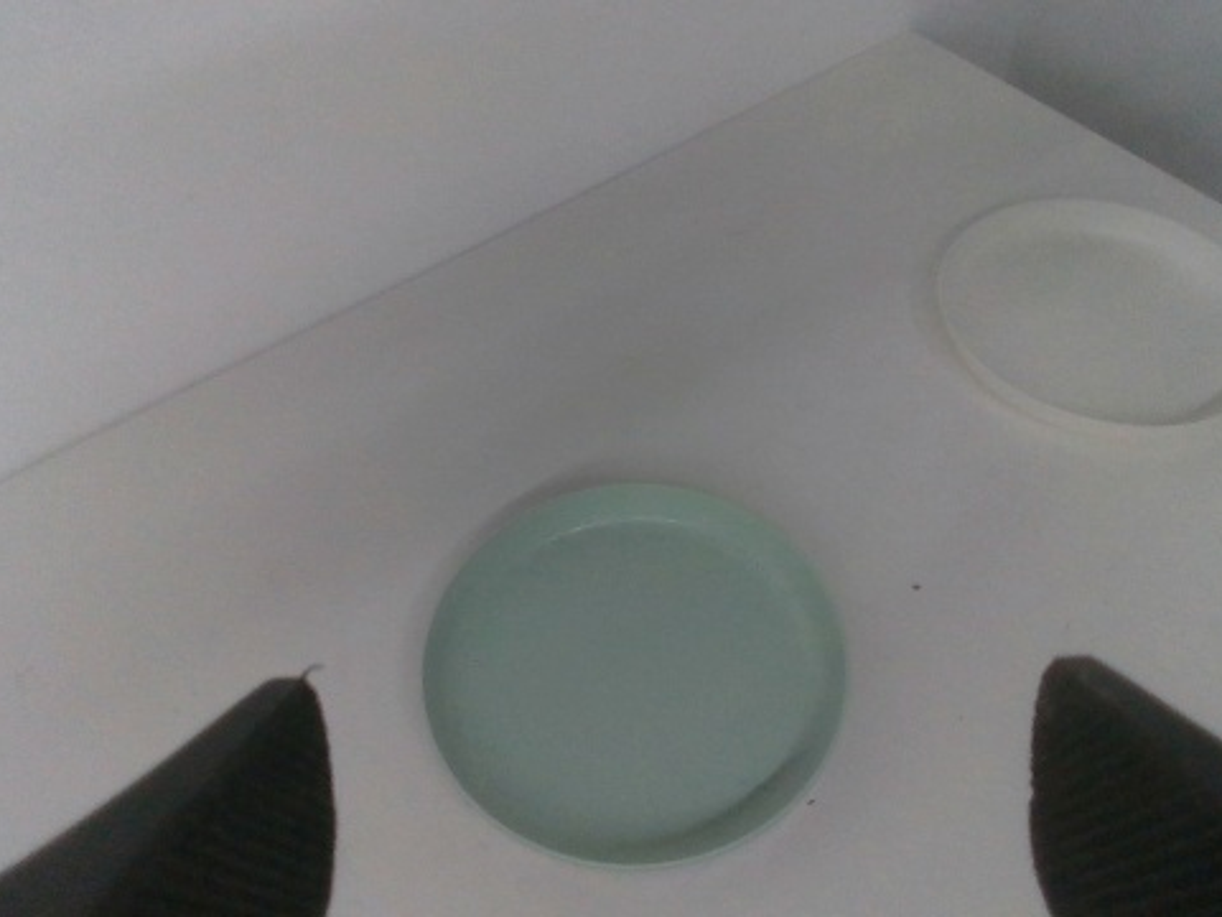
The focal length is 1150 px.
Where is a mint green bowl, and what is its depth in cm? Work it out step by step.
Pixel: (637, 648)
Edges: (426, 675), (843, 675)
Apparent size = 843 − 426 = 417 px
Physical size ≈ 18.9 cm
Depth = focal length × physical size / apparent size = 1150 × 18.9 / 417 = 52.1 cm
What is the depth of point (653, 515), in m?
0.594
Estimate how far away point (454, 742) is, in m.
0.506
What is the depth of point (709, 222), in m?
0.771
